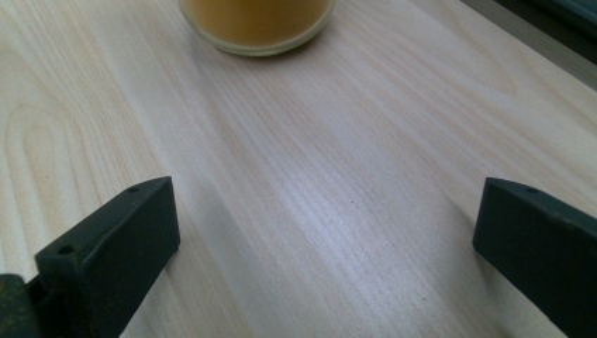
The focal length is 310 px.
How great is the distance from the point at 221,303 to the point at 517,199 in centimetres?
11.4

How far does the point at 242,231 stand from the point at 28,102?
155 mm

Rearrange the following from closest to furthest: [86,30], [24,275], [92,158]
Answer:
[24,275] → [92,158] → [86,30]

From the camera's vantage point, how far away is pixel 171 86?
0.19 meters

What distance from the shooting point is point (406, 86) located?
7.20 inches

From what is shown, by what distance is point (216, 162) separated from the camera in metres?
0.16

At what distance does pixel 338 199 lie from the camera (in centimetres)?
15.1

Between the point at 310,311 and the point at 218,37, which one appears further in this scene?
the point at 218,37

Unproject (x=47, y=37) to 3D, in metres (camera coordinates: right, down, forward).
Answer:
(-0.171, -0.089, 0.207)

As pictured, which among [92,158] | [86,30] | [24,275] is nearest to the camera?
[24,275]

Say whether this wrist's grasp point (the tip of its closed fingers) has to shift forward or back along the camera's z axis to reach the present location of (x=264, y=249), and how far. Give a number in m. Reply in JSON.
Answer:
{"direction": "forward", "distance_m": 0.027}

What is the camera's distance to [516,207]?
8.4 cm

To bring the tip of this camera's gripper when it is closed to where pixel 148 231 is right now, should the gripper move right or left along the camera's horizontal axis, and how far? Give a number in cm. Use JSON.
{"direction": "left", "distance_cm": 5.0}

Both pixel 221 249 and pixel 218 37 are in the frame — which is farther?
pixel 218 37

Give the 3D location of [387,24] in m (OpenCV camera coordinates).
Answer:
(0.062, -0.099, 0.209)

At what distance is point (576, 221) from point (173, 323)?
0.14 m

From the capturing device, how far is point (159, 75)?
0.19 m

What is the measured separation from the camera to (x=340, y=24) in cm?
20.9

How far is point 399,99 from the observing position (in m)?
0.18

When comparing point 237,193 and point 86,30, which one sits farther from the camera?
point 86,30

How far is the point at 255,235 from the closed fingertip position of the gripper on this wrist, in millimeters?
48

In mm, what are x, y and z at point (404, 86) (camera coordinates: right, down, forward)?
(64, -49, 183)

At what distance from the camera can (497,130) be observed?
0.17m

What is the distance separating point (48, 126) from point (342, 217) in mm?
172

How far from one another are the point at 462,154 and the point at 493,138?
0.02 metres

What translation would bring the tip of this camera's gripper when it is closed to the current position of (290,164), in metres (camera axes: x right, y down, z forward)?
(-0.013, -0.009, 0.048)

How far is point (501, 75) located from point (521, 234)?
0.14 m
